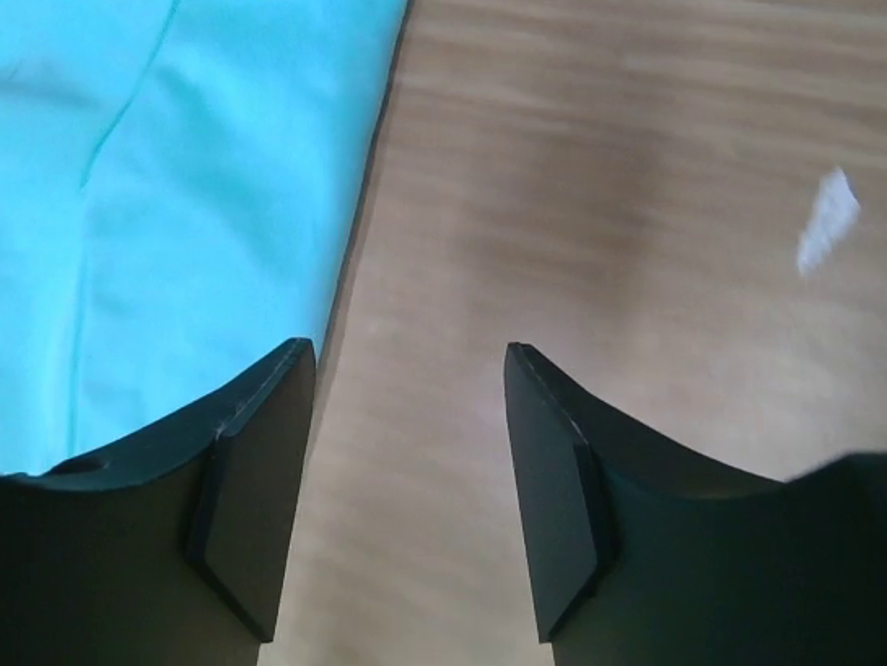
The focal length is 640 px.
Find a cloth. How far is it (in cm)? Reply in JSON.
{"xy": [171, 52], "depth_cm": 24.2}
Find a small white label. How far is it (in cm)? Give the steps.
Position in the image: (835, 207)
Edges: (813, 269), (847, 177)
Size in the image = √((847 − 813)² + (269 − 177)²) = 98 px
Actual size ≈ 2.7 cm
Distance = focal length × actual size ÷ size in the image = 640 × 2.7 ÷ 98 = 17.6 cm
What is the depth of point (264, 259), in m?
0.245
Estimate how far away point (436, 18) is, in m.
0.209
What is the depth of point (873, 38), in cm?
16.7
